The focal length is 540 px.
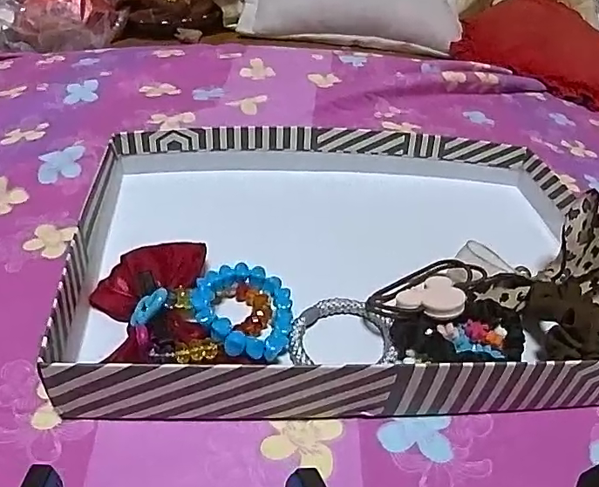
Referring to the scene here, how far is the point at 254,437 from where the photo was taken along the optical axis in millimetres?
216

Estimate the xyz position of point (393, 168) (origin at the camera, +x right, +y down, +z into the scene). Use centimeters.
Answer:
(7.4, -5.9, 41.2)

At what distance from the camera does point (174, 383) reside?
0.201m

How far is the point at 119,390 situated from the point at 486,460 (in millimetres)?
164

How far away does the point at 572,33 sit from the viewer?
0.788 meters

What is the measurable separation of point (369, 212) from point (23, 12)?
0.772 metres

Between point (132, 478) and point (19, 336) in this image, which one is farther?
point (19, 336)

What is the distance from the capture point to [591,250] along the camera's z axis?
307 millimetres

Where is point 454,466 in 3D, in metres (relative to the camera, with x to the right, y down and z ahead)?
(0.072, 0.092, 0.214)

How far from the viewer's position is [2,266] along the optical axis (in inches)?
11.65

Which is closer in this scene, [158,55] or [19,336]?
[19,336]

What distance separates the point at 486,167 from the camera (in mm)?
419

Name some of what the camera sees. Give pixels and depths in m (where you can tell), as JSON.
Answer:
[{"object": "silver ring band", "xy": [318, 329]}, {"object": "black hair tie", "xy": [458, 333]}, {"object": "blue bead bracelet", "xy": [240, 312]}, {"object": "red pouch", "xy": [148, 290], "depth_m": 0.256}, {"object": "striped tray", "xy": [222, 390], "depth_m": 0.206}]

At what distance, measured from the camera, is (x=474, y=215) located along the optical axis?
384 millimetres

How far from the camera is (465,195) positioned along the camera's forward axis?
40.4 centimetres

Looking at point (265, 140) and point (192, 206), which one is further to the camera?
point (265, 140)

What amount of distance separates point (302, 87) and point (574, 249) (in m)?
0.326

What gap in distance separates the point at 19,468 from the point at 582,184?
51.3 cm
